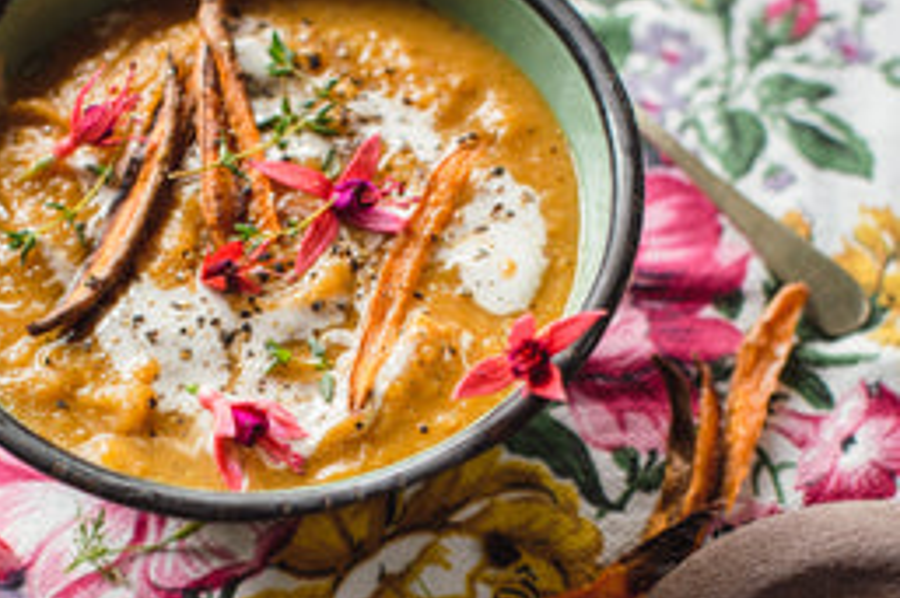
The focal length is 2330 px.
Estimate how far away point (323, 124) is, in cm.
50.3
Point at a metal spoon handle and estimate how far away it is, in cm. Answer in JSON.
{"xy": [726, 197], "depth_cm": 52.9}
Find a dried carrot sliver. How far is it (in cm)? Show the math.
Location: (124, 215)
Edges: (68, 326), (176, 68)
Apparent size = √((176 - 68)² + (326 - 68)²) = 280 px
Actual size ≈ 5.9 cm
Distance from the camera = focal length × actual size / apparent size = 2330 × 5.9 / 280 = 49.1 cm
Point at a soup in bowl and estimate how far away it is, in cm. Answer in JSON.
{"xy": [253, 201], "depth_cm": 49.8}
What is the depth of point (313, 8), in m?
0.53
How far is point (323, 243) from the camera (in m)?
0.49
